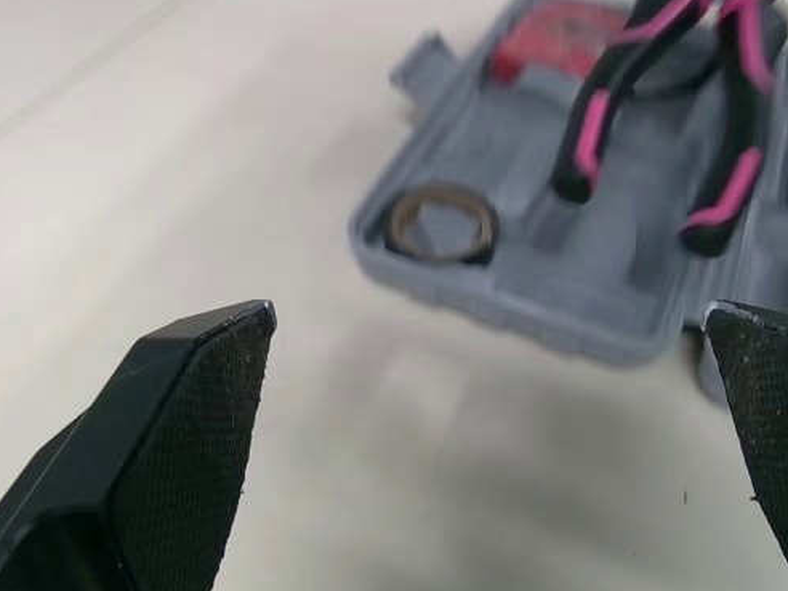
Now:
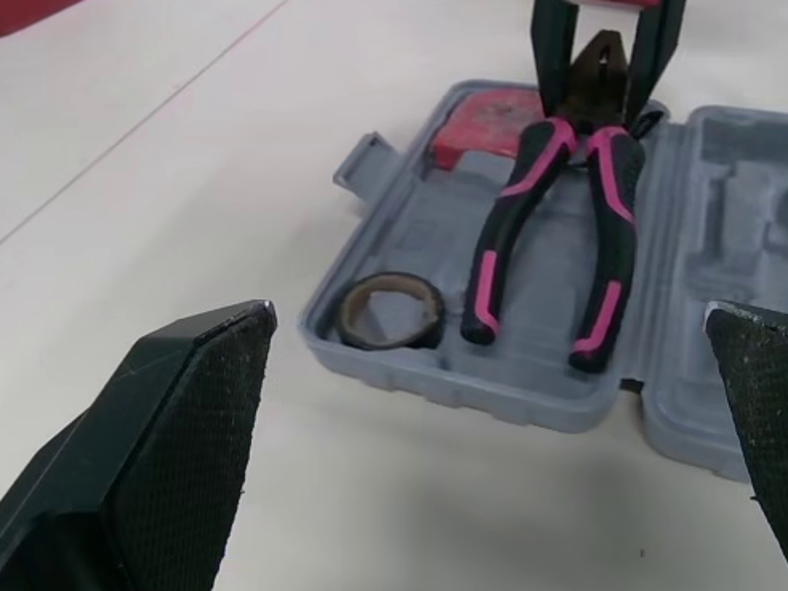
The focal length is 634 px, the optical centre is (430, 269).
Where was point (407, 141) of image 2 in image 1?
[467, 49]
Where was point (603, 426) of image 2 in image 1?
[655, 367]
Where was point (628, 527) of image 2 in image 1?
[673, 471]
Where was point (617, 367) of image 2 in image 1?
[682, 306]
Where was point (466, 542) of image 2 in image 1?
[506, 467]
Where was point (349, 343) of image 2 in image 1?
[398, 251]
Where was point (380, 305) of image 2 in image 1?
[430, 218]
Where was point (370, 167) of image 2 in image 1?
[428, 72]
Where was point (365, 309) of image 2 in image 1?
[415, 221]
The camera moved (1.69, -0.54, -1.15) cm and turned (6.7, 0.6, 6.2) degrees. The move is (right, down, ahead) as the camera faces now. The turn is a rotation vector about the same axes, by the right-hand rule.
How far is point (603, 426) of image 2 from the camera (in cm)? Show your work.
Same point in image 1: (655, 367)
Lens distortion: small
With the camera's turn undone = (655, 367) rotated by (-6.7, -0.6, -6.2) degrees = (666, 419)
Parallax in x = 666 - 603 = 63 px
Pixels from centre = 666 - 430 = 236 px
Depth = (focal length * move right - pixels from centre * move ahead) / parallax = (634 * 1.69 - 236 * (-1.15)) / 63 = (1071.46 - (-271.4)) / 63 = 1342.86 / 63 = 21.3 cm
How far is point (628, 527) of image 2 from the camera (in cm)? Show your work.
Same point in image 1: (673, 471)
Lens distortion: small
With the camera's turn undone = (673, 471) rotated by (-6.7, -0.6, -6.2) degrees = (701, 526)
Parallax in x = 701 - 628 = 73 px
Pixels from centre = 701 - 430 = 271 px
Depth = (focal length * move right - pixels from centre * move ahead) / parallax = (634 * 1.69 - 271 * (-1.15)) / 73 = (1071.46 - (-311.65)) / 73 = 1383.11 / 73 = 18.9 cm
